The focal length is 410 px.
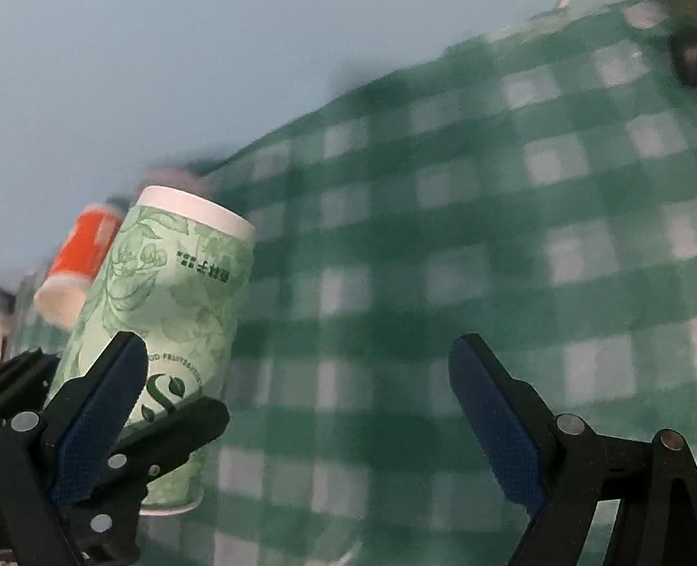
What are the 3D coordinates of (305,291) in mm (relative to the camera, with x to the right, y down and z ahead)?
(-28, 5, 263)

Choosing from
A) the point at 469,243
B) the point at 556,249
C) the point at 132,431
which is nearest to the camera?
the point at 132,431

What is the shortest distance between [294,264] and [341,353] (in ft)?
0.241

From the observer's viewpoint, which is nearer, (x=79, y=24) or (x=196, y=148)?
(x=79, y=24)

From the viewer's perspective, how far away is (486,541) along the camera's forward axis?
0.531ft

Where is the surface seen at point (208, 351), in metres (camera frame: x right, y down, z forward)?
(-0.057, 0.029, 0.161)

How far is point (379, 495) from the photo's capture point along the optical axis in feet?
0.642

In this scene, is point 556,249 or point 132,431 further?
point 556,249

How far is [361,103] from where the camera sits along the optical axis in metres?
0.294

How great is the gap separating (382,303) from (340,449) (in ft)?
0.282

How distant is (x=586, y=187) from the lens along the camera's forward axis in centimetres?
19.5

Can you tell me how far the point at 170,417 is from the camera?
0.145m

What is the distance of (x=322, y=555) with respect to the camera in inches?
7.63

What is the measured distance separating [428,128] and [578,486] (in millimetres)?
244

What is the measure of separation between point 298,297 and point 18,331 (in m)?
0.521

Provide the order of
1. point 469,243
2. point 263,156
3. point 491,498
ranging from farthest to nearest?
point 263,156
point 469,243
point 491,498

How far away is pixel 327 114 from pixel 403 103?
0.214 feet

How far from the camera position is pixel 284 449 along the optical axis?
0.229 metres

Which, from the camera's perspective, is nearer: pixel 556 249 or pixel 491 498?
pixel 491 498

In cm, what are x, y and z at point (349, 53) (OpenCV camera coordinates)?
(0.4, -16.4, 26.3)

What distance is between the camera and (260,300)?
0.909ft

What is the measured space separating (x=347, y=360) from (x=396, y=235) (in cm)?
7.9

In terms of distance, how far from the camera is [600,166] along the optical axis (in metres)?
0.193
